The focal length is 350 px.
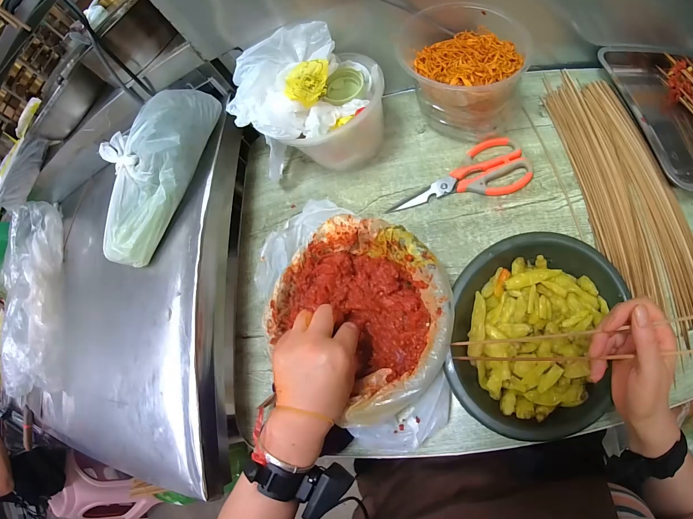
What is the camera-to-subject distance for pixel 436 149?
47.2 cm

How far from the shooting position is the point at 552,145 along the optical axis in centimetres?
41.1

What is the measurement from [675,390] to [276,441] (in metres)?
0.466

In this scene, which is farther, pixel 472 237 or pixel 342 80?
pixel 342 80

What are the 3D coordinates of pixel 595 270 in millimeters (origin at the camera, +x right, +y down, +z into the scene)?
(262, 10, 298)

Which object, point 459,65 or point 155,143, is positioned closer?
point 459,65

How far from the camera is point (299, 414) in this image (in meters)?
0.293

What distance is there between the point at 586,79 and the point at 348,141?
428mm

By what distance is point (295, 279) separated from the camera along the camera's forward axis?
16.39 inches

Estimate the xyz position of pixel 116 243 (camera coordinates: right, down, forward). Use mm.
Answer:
(-319, -25, 404)

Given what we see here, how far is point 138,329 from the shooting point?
406 millimetres

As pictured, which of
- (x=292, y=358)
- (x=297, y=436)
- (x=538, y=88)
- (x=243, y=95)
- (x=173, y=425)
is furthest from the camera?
(x=538, y=88)

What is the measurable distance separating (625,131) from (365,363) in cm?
49.7

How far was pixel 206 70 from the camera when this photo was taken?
0.468m

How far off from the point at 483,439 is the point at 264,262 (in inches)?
13.99

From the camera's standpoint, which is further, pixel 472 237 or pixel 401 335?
pixel 472 237

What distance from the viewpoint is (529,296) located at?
333 millimetres

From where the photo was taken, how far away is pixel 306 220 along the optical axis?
466 mm

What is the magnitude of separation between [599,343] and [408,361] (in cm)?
19.3

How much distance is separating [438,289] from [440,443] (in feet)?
0.599

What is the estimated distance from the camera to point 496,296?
13.73 inches

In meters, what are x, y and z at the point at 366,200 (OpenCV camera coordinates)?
(0.028, -0.083, 0.485)

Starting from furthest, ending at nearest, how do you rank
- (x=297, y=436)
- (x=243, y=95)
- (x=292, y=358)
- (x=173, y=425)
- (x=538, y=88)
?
(x=538, y=88) → (x=243, y=95) → (x=173, y=425) → (x=292, y=358) → (x=297, y=436)
